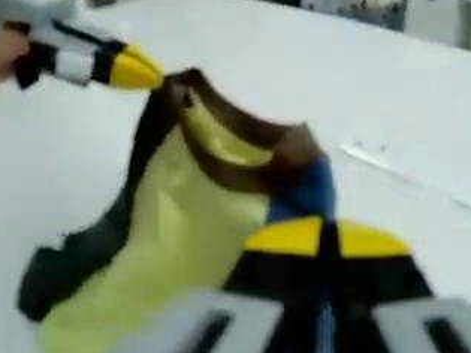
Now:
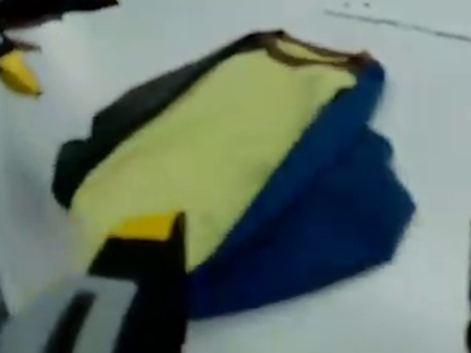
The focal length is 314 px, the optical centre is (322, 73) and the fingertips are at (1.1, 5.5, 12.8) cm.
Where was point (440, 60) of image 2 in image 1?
[445, 241]
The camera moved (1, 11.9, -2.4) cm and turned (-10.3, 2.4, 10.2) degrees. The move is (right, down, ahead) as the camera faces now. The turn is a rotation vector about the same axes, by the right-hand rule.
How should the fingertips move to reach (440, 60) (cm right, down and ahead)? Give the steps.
In image 1: (445, 241)
Lens distortion: too large to triangulate
Depth ≈ 35.1 cm
Right of the camera ≈ 13.8 cm
Down from the camera ≈ -1.6 cm
Offset = (right, down, depth) − fingertips = (13.8, -1.6, 35.1) − (1.1, 5.5, 12.8) = (12.7, -7.1, 22.3) cm
If I closed now, would that point be between the fingertips? no
